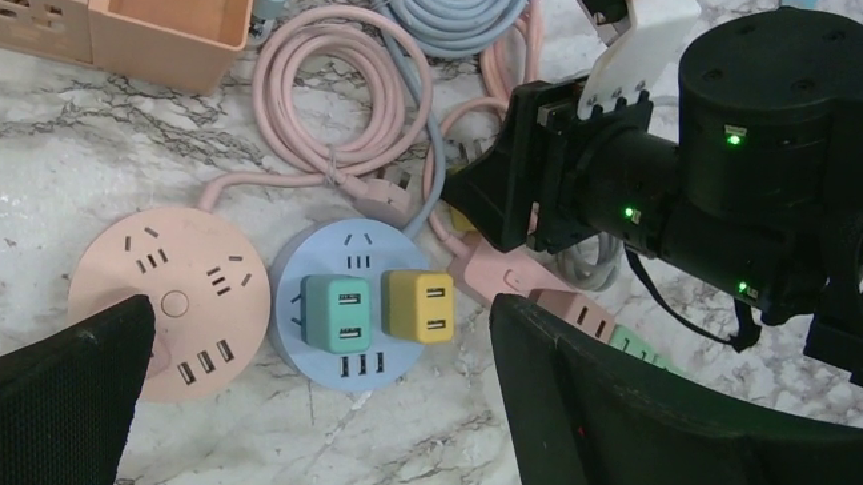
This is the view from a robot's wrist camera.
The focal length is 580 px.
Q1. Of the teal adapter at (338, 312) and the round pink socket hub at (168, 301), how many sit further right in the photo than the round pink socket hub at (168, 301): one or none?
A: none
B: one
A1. B

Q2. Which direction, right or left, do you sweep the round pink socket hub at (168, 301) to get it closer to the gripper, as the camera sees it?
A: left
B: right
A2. B

